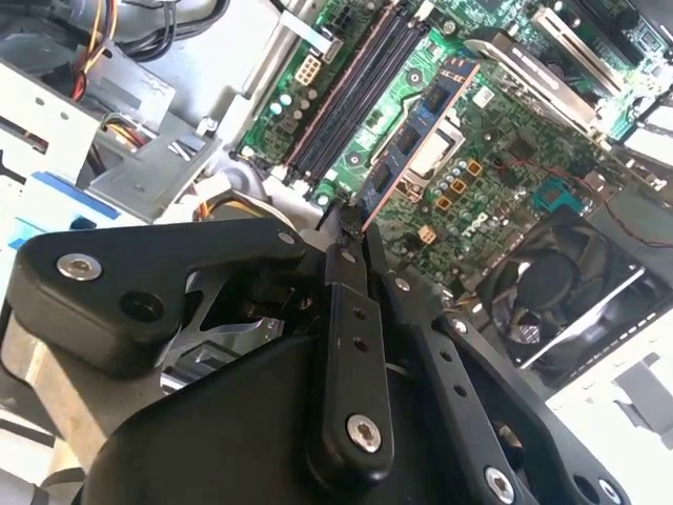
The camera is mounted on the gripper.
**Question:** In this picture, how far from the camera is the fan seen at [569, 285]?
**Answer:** 26.0 cm.

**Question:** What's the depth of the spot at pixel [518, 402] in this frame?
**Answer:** 9.2 cm.

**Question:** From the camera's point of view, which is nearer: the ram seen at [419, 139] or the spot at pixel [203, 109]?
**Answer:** The ram seen at [419, 139].

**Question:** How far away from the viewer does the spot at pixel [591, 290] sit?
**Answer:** 24.2 cm.

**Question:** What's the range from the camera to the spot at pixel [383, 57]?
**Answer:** 29.3 cm.

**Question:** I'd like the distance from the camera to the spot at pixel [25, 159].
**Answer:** 18.6 cm.

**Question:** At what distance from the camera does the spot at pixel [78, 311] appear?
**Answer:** 6.3 cm.

